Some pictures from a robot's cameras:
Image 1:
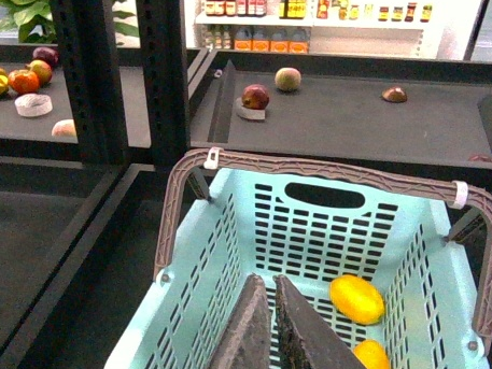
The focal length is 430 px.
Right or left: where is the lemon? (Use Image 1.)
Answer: right
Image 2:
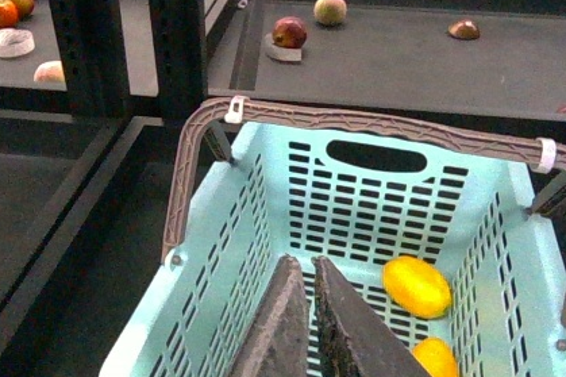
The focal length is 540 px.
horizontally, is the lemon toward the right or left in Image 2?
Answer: right
